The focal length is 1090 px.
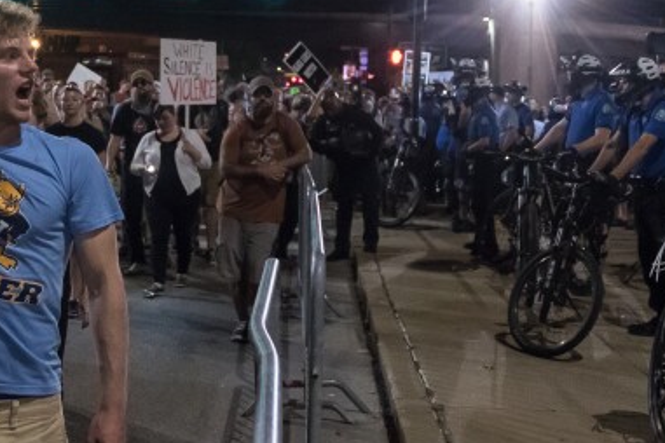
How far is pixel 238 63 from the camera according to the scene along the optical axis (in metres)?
65.1

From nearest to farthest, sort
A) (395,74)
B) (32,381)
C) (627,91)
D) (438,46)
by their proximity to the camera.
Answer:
(32,381)
(627,91)
(395,74)
(438,46)

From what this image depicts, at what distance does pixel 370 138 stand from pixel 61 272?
9895 millimetres

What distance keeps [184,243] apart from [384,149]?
8282 mm

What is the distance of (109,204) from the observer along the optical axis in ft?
9.63

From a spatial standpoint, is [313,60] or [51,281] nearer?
[51,281]

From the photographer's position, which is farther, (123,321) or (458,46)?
(458,46)

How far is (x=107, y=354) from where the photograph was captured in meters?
2.91

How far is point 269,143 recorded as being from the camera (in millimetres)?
8193

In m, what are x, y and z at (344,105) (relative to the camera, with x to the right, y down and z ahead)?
(0.14, -1.39, 12.94)

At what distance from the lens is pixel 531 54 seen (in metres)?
27.7

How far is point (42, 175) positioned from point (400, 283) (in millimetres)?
8177

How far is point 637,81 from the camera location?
8584 millimetres

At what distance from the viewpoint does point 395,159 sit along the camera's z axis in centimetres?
1727

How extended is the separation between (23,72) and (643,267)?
7.40 metres

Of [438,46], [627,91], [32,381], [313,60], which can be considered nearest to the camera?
[32,381]

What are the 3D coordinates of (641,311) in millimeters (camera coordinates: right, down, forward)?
(2649, 763, 9637)

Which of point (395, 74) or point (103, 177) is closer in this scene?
point (103, 177)

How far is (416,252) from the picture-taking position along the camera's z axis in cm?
1321

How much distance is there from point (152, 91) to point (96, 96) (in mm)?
3824

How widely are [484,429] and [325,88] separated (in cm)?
926

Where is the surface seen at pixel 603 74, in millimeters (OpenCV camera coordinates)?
(2484, -1368, 10154)

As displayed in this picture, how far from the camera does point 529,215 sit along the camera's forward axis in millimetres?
9919
